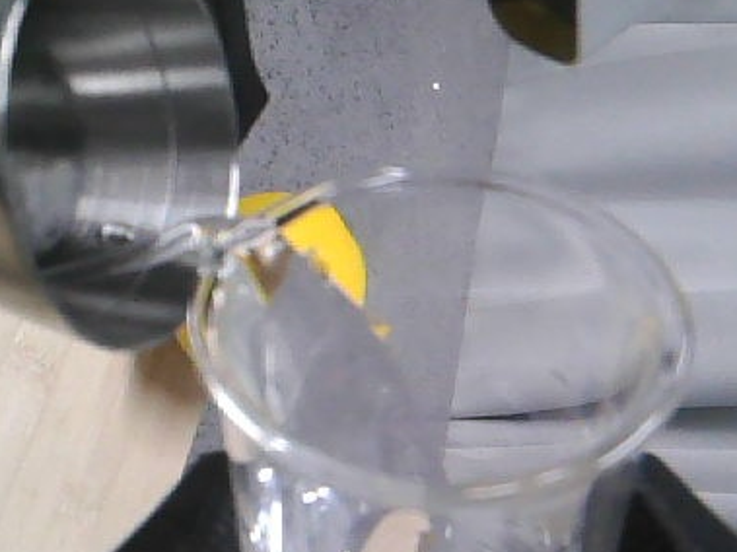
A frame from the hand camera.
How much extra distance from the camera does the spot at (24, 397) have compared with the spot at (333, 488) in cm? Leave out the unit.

21.0

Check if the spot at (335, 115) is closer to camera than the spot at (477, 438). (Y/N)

N

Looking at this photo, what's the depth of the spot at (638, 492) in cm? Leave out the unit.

10.2

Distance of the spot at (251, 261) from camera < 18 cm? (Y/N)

Y

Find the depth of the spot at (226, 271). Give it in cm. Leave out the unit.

9.2

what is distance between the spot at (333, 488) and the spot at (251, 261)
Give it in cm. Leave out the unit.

2.5

